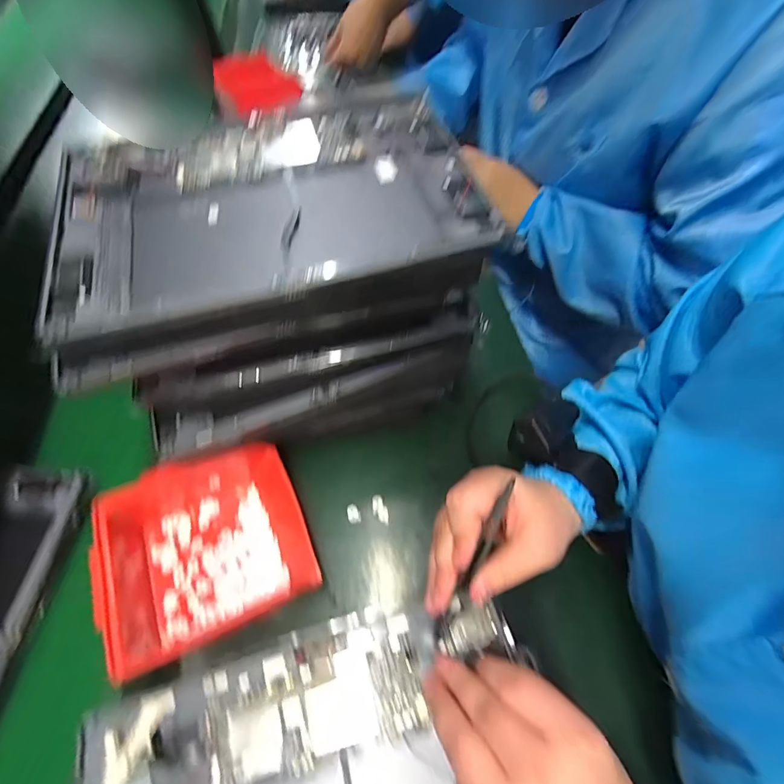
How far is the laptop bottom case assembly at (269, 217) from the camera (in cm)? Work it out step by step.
Edge pixels: (37, 317), (501, 223)
Real span ≈ 30.7 cm
Span in the image = √((501 − 37)² + (317 − 223)²) = 473 px
Focal length ≈ 400 px
Depth = focal length × real span ÷ span in the image = 400 × 30.7 ÷ 473 = 26.0 cm
